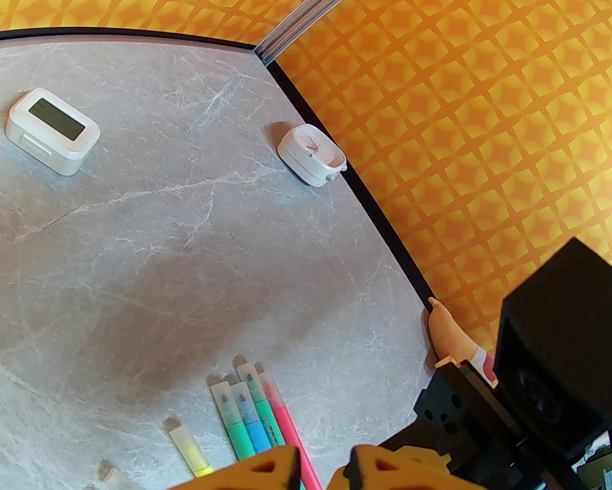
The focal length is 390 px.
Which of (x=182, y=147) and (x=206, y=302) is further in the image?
(x=182, y=147)

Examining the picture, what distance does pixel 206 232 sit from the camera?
36.6 centimetres

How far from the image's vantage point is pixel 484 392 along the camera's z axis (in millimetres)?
136

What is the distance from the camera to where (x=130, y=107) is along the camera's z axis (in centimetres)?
36.4

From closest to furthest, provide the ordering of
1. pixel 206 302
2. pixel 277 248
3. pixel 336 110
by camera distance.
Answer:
pixel 206 302 < pixel 277 248 < pixel 336 110

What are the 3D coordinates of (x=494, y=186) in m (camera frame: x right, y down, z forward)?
(0.329, -0.105, 0.609)

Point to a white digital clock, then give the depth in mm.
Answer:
(52, 130), 252 mm

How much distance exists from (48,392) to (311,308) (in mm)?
292

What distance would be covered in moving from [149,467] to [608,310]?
0.270m

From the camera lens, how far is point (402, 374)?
0.493 meters

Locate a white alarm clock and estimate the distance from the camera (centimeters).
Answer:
[311,153], 50.9 centimeters

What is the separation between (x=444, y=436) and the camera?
0.126m

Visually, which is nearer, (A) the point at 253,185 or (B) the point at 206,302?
(B) the point at 206,302

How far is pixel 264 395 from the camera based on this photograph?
1.008 ft

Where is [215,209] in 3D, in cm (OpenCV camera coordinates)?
(-9.3, -3.7, 39.0)

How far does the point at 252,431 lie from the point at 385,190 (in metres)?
0.533

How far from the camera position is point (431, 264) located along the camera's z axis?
0.706 metres

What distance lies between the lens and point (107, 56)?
369mm

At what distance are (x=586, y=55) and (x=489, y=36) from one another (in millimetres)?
184
